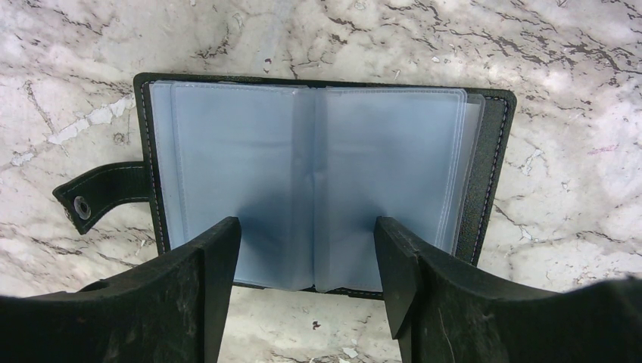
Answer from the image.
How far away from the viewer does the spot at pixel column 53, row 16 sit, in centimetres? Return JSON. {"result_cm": 14.5}
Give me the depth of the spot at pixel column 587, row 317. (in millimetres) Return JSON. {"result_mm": 37}
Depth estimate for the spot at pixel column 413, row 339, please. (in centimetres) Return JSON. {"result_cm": 9.4}
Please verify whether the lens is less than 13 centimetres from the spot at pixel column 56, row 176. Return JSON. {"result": false}
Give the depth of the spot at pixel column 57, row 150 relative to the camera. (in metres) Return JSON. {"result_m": 0.165}
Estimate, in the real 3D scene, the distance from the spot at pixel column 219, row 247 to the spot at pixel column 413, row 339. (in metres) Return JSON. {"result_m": 0.070}
